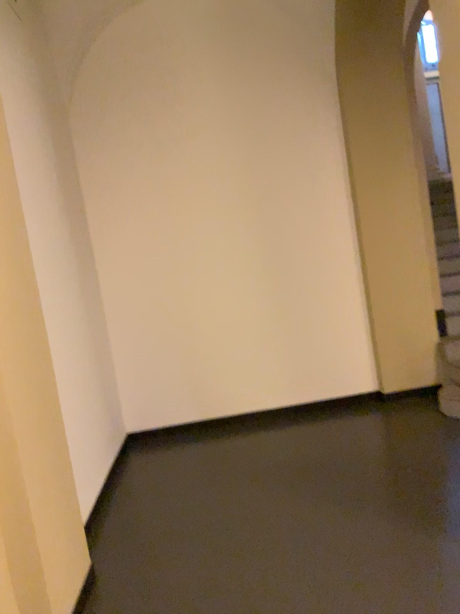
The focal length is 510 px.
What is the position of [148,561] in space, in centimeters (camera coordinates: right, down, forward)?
(-42, 136, 267)

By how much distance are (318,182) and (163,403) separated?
237 cm

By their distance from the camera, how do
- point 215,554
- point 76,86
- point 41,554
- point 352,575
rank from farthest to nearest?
point 76,86
point 215,554
point 352,575
point 41,554

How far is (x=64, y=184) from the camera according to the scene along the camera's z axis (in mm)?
3736

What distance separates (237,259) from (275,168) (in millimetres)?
858

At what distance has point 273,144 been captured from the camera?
14.6 ft

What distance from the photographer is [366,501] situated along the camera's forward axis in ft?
9.63

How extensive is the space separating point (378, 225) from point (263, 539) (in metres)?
2.77

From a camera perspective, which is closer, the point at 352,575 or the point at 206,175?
the point at 352,575

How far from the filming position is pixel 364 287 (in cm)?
451

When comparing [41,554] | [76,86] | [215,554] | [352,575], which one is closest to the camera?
[41,554]

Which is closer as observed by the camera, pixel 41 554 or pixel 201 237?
pixel 41 554

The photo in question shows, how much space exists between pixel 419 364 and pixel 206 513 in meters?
2.40

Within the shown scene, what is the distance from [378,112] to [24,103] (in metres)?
2.91

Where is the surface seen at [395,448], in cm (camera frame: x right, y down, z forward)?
(117, 104, 361)

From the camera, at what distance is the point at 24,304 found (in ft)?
7.07

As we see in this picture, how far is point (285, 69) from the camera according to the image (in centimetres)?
440

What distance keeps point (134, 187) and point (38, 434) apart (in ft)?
9.15

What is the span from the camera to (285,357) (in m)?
4.56

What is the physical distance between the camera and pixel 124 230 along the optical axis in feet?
14.6

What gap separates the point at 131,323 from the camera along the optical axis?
14.7 ft

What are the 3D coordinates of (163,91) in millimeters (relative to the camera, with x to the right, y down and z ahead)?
(-565, -1787, 4387)

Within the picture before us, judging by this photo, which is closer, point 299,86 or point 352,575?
point 352,575
